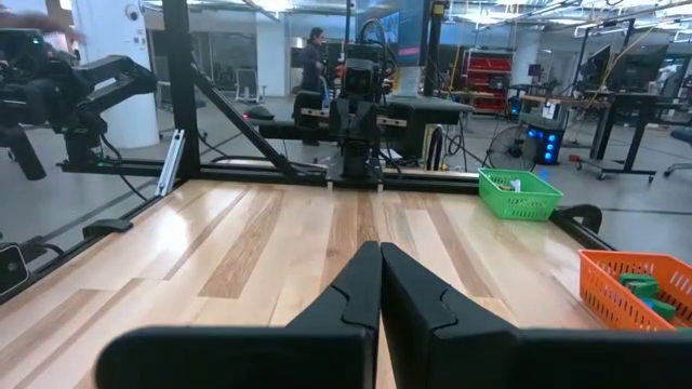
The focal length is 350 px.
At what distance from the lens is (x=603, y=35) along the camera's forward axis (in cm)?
440.6

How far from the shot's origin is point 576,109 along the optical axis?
16.132ft

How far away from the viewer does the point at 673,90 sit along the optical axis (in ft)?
13.68

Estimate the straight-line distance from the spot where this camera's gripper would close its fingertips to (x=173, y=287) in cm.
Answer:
36.6

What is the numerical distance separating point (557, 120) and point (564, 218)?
4.84m

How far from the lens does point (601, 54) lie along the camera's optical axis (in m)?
4.19

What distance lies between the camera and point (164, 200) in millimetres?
642

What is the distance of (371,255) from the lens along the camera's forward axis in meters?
0.09

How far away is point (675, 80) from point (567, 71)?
3.685 ft

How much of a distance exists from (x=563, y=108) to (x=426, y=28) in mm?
4626

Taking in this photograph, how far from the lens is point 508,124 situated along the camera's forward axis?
501.1cm

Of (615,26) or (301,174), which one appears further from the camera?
(615,26)

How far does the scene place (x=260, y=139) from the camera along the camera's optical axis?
73.4cm

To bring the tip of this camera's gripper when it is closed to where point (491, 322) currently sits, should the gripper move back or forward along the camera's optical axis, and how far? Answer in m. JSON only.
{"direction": "back", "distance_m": 0.049}

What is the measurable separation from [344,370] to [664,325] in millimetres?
385

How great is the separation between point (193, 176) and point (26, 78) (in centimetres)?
32.0

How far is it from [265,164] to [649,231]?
127.28 inches

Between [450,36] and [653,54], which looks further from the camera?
[450,36]

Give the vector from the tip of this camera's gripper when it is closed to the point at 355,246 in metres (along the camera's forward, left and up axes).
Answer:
(0.405, -0.002, -0.056)

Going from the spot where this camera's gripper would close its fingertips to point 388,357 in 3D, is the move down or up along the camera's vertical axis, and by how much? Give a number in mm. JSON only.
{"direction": "down", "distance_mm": 128}

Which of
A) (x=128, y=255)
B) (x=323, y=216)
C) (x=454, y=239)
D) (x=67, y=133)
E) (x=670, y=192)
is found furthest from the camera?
(x=670, y=192)

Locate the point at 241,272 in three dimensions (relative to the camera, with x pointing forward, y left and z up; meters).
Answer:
(0.434, 0.130, -0.095)

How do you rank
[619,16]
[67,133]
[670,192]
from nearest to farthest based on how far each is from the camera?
[67,133] → [670,192] → [619,16]

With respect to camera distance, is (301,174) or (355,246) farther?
(301,174)

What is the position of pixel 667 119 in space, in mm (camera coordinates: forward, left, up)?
(4920, -4536, 1084)

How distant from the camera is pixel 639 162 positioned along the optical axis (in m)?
4.68

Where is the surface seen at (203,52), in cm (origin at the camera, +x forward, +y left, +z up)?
(477.5, 195.2, 196.7)
